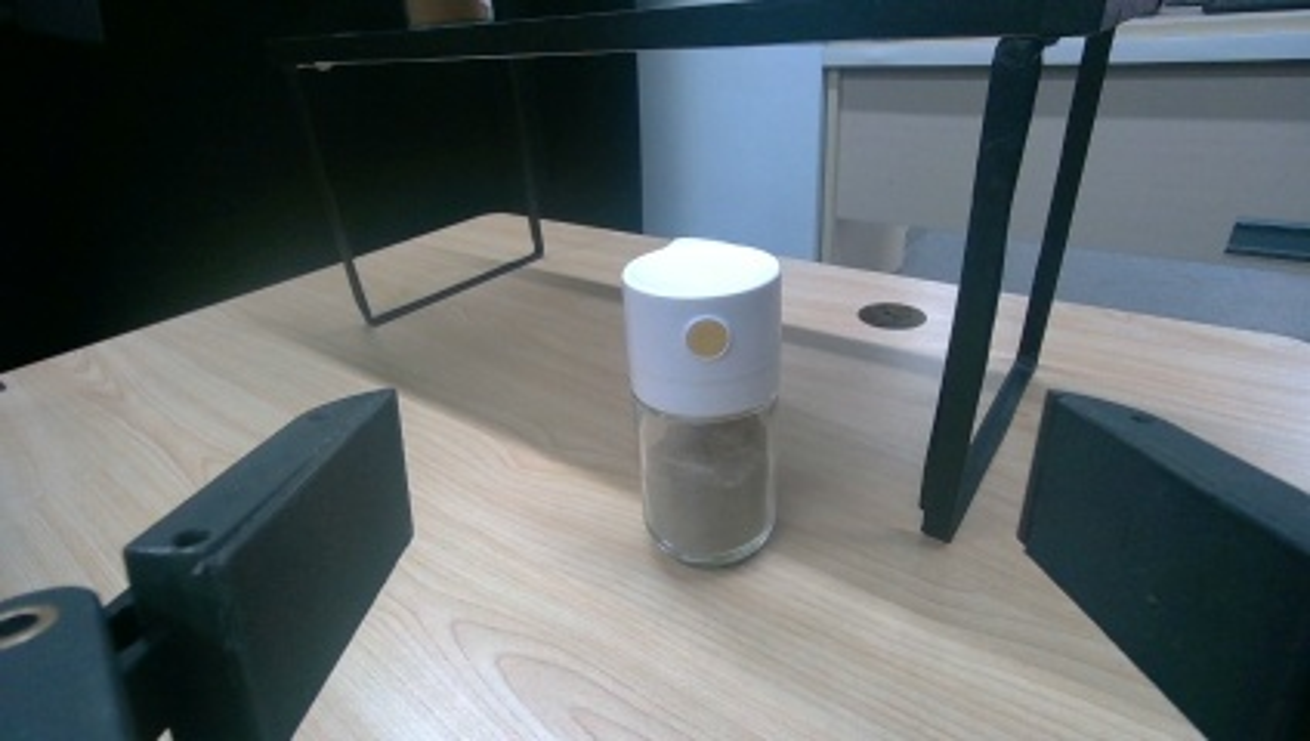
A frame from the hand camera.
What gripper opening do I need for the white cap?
64 millimetres
